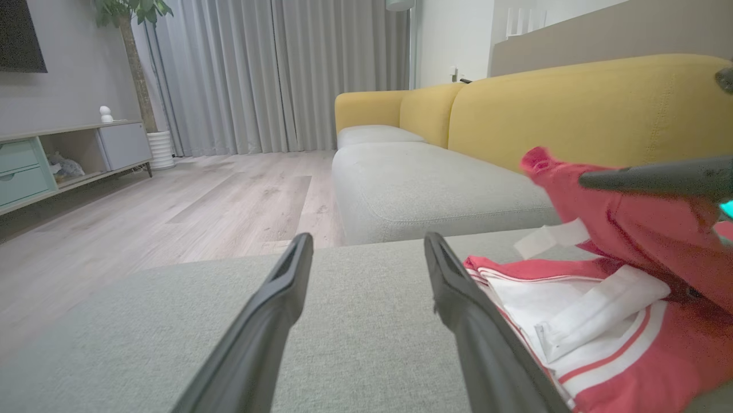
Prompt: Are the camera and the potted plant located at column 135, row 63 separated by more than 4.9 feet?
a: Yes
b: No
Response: a

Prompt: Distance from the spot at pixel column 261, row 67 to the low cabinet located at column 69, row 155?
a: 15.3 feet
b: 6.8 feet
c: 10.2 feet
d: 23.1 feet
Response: b

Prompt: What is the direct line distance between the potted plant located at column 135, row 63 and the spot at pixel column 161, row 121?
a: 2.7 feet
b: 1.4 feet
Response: a

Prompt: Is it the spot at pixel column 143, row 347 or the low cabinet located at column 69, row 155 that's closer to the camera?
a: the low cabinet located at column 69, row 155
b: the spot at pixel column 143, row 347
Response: b

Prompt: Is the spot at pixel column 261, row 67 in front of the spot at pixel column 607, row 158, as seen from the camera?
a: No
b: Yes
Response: a

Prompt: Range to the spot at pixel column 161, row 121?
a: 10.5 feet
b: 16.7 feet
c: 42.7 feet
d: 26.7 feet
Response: a

